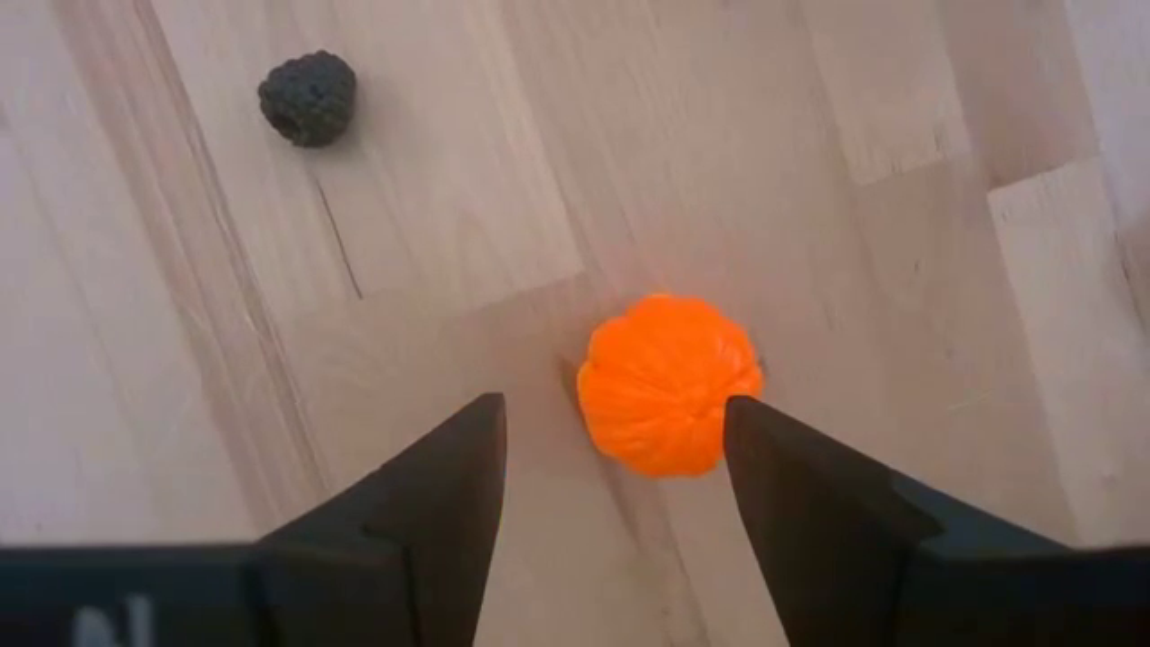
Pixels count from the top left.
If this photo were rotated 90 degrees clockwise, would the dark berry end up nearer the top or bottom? top
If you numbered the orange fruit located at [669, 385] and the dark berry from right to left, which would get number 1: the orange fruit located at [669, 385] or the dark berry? the orange fruit
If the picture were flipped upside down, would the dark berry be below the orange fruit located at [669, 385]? yes
